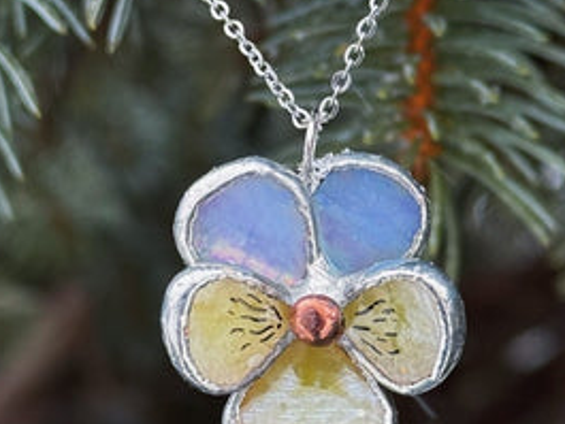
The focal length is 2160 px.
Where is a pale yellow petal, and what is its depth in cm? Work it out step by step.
Pixel: (310, 410)
Edge pixels: (227, 410), (391, 408)
Size in the image = sqrt((391 - 227)^2 + (410 - 408)^2) = 164 px
Physical size: about 1.5 cm
Distance from the camera = focal length * physical size / size in the image = 2160 * 1.5 / 164 = 19.8 cm
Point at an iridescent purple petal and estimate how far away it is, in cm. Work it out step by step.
Pixel: (250, 222)
Edge pixels: (195, 199), (308, 250)
Size in the image = sqrt((308 - 195)^2 + (250 - 199)^2) = 124 px
Physical size: about 1.2 cm
Distance from the camera = focal length * physical size / size in the image = 2160 * 1.2 / 124 = 20.9 cm
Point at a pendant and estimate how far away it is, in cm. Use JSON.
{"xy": [310, 303], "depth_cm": 20.0}
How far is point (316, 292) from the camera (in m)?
0.201
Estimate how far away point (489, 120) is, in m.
0.212
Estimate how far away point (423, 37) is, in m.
0.208
